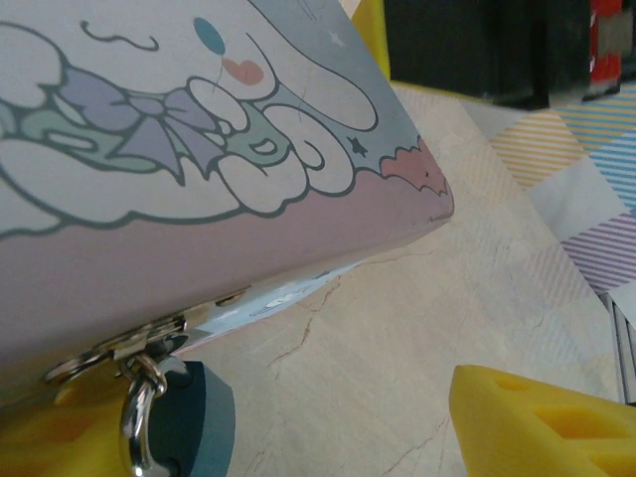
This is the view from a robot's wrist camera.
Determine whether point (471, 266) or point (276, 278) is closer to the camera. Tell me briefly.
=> Point (276, 278) is in front.
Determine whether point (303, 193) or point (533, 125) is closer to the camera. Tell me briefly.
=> Point (303, 193) is in front.
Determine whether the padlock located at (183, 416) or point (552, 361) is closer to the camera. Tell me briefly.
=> The padlock located at (183, 416) is in front.
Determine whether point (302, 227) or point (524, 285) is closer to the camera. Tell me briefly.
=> Point (302, 227) is in front.
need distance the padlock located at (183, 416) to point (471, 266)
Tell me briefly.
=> Close to 245 millimeters.
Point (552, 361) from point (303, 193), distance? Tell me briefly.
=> It's about 303 millimeters.
